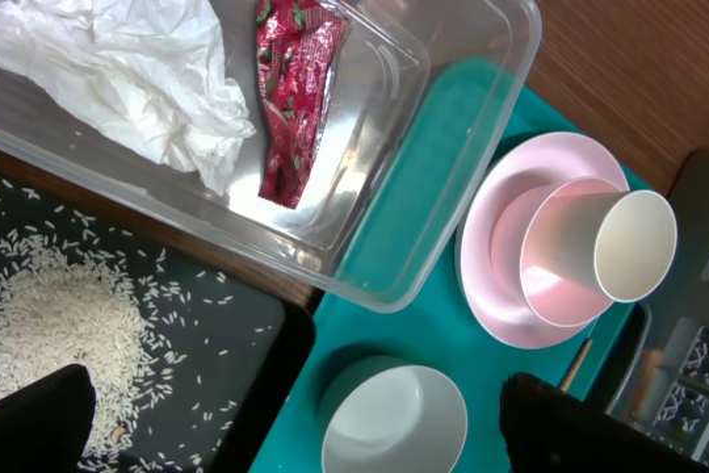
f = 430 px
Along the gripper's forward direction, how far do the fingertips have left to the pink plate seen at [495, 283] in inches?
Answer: 9.5
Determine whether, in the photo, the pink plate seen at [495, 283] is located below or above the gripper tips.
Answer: Above.
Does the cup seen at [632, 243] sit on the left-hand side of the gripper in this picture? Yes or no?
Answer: No.
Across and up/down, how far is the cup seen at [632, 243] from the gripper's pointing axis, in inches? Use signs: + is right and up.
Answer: [9.2, -2.4]
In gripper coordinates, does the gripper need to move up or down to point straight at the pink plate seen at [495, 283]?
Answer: down
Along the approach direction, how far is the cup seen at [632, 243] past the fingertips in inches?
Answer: 7.6
